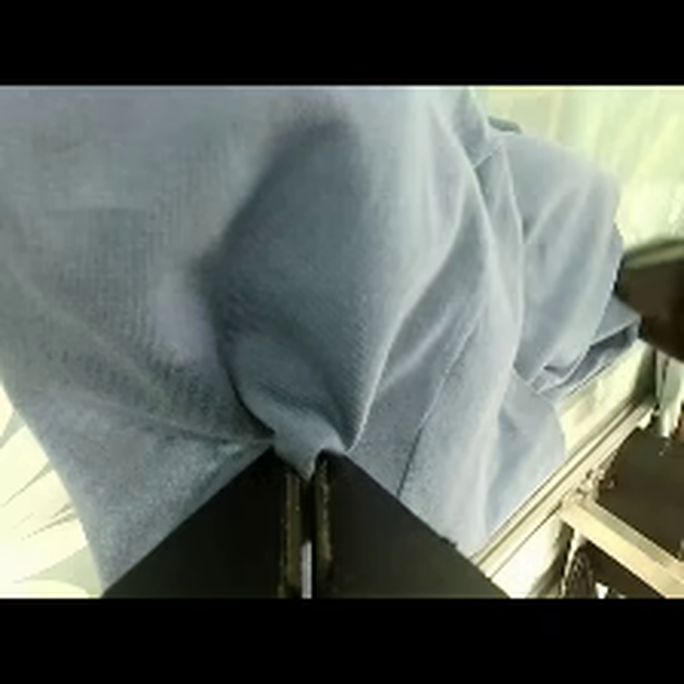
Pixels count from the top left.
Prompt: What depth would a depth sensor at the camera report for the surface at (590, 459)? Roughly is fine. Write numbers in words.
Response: five hundred eighty-two millimetres

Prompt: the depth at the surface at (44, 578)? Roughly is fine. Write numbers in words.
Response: two hundred ten millimetres

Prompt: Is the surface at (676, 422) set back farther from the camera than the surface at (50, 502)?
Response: yes

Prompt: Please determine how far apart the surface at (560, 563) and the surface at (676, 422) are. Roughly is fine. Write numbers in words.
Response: one hundred seventy-one millimetres

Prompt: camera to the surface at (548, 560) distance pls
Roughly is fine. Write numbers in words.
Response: five hundred ninety-nine millimetres

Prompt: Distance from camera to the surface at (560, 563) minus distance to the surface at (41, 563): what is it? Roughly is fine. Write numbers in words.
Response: four hundred twenty-four millimetres

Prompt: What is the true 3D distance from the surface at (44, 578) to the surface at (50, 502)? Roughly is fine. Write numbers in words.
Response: twenty-four millimetres

